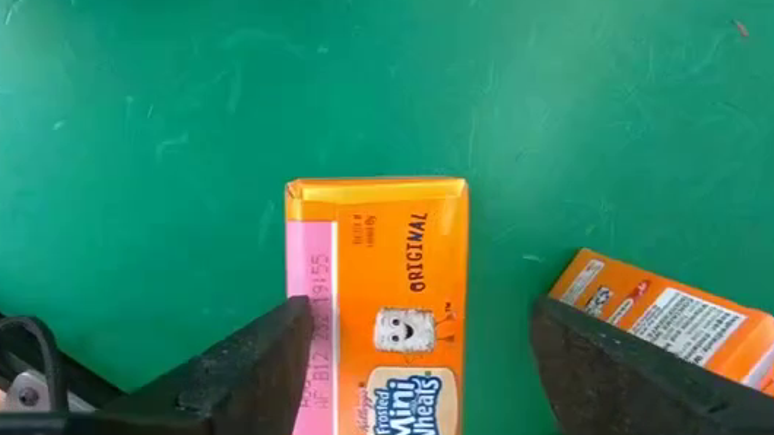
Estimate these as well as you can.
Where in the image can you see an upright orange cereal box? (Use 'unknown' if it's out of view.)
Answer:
(x=378, y=333)
